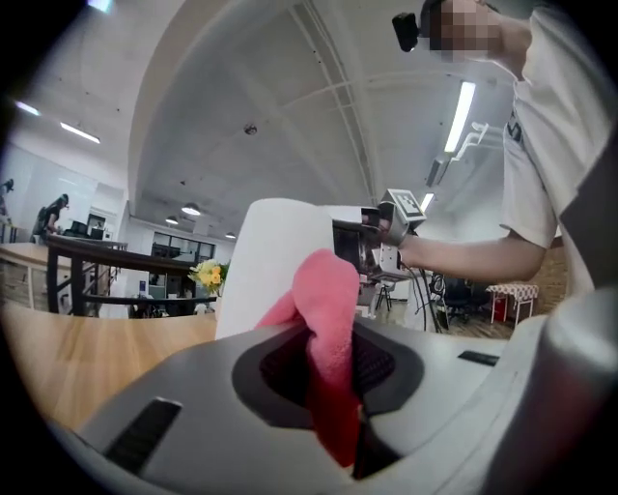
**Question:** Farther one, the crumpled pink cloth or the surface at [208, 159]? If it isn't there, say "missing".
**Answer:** the surface at [208, 159]

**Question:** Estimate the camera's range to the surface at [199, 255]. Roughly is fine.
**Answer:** roughly 5.4 meters

